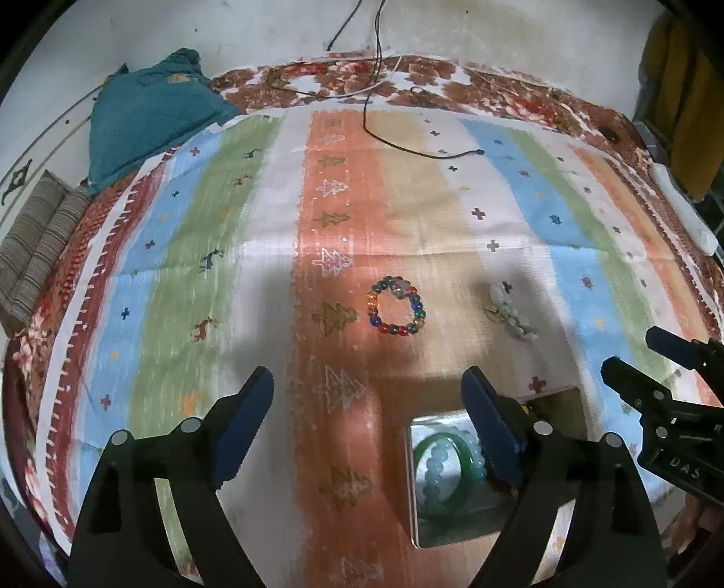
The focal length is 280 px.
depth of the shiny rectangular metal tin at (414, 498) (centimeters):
13.0
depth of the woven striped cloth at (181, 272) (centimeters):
27.7
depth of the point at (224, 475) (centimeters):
6.0
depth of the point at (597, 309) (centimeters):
26.9
